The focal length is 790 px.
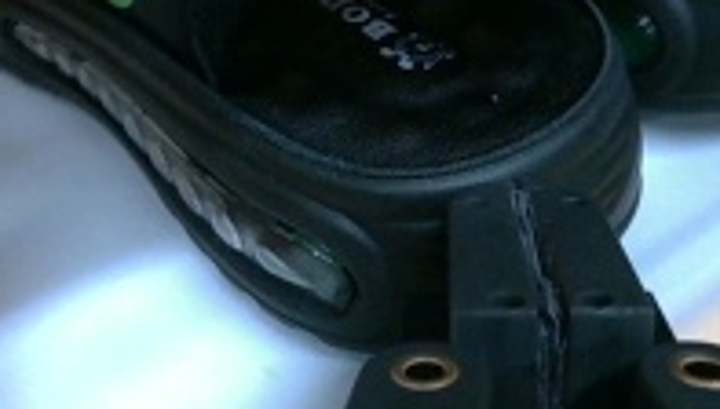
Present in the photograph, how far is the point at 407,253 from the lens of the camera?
9.9cm

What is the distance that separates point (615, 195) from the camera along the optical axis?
11.4 centimetres

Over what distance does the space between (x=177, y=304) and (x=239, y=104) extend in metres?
0.042

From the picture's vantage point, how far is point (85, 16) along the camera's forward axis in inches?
5.45

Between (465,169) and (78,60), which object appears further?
(78,60)

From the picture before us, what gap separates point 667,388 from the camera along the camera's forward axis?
0.068m

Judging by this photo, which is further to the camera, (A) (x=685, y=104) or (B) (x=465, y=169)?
(A) (x=685, y=104)

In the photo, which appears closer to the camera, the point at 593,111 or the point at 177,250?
the point at 593,111

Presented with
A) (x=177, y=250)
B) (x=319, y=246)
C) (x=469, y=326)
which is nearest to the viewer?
(x=469, y=326)

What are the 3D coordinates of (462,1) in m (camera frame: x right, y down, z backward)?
(0.016, -0.031, -0.125)

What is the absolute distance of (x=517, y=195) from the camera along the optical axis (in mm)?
98

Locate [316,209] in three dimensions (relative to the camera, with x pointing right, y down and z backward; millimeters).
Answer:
(-5, 1, -100)

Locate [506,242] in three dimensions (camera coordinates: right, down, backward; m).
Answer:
(0.017, 0.004, -0.088)

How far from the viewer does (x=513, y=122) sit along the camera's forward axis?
0.102m

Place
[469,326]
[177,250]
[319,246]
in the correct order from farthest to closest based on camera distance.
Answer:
[177,250], [319,246], [469,326]

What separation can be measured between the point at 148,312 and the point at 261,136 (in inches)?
1.78

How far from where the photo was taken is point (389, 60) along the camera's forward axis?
0.112 metres

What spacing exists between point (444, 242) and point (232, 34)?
0.044 meters

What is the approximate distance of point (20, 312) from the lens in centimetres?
13.1

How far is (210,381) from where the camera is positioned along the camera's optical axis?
0.123 meters

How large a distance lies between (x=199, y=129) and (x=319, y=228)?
0.022 metres

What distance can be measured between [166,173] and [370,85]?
0.044 meters
